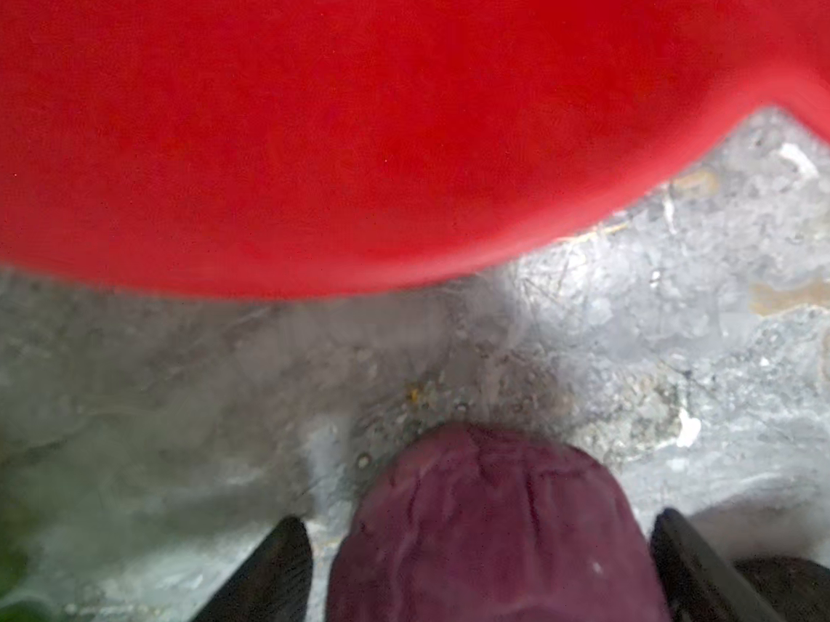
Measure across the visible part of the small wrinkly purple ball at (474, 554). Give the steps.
Physical span ≈ 5.1 cm
Edges: (337, 554), (649, 554)
Span in pixels = 649 - 337 = 312 px
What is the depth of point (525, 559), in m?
0.07
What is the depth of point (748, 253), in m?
0.11
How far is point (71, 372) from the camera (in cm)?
8.1
